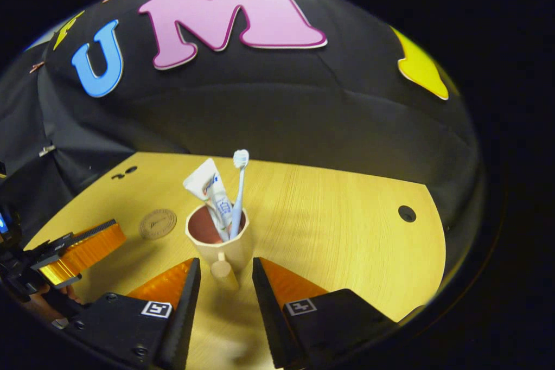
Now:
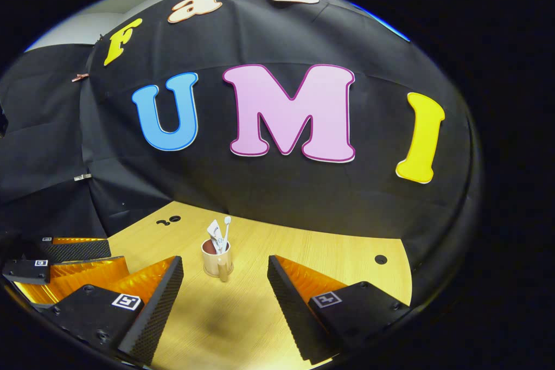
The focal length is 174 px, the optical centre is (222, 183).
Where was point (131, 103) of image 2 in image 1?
[71, 67]
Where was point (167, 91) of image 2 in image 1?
[95, 43]
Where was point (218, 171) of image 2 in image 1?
[155, 100]
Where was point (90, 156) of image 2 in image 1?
[52, 129]
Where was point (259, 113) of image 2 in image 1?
[176, 21]
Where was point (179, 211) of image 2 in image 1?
[138, 161]
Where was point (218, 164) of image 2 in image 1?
[152, 89]
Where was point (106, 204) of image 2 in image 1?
[73, 172]
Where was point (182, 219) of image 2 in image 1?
[138, 168]
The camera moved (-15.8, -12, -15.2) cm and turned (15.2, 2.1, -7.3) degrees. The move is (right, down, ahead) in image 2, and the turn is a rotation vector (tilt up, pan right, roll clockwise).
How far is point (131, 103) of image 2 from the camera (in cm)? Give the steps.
Match in image 1: (71, 67)
Lens distortion: too large to triangulate
Depth by eye: about 56.8 cm
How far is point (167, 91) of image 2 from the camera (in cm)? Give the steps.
Match in image 1: (95, 43)
Lens distortion: too large to triangulate
Depth by eye: about 50.1 cm
